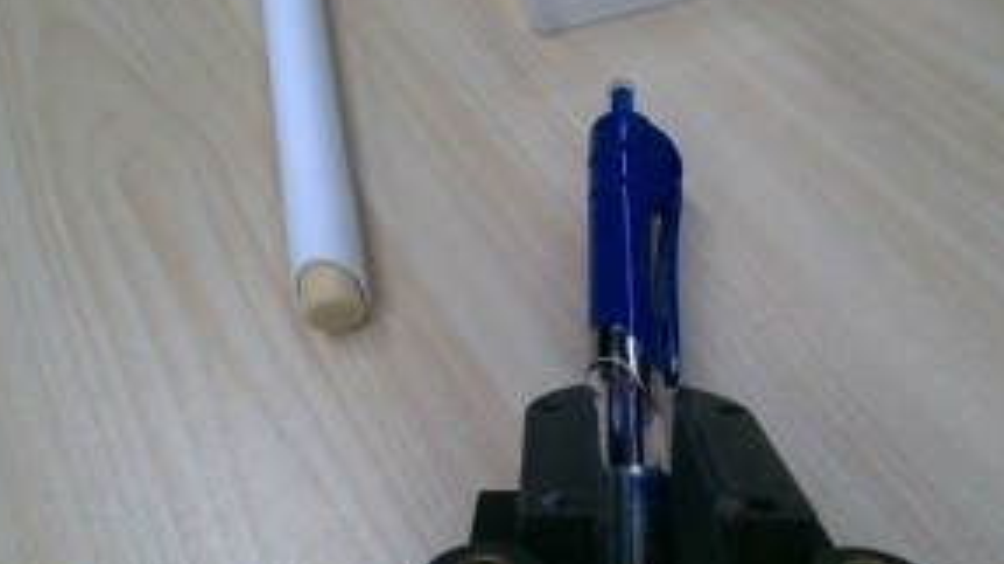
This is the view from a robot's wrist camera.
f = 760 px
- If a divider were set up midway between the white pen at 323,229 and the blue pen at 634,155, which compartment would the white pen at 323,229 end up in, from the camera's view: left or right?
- left
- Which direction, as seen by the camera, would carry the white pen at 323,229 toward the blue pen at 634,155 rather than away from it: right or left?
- right
